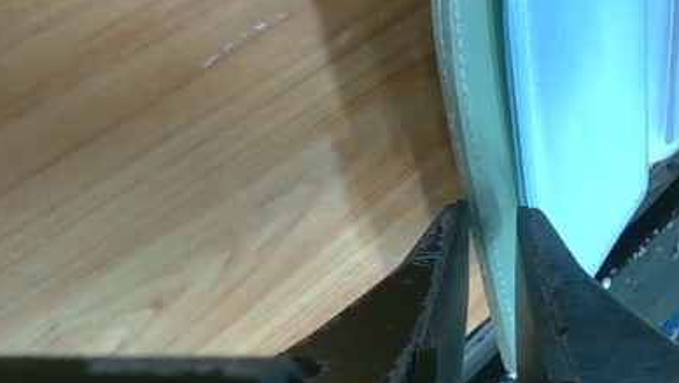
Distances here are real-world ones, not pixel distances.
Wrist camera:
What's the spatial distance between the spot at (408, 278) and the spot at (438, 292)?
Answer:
0.007 m
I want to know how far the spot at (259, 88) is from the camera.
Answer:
0.140 m
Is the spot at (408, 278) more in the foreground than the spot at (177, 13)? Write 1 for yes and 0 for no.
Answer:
1
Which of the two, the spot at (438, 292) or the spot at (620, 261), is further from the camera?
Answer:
the spot at (620, 261)
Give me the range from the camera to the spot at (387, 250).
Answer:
0.180 m
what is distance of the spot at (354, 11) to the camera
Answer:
0.142 m
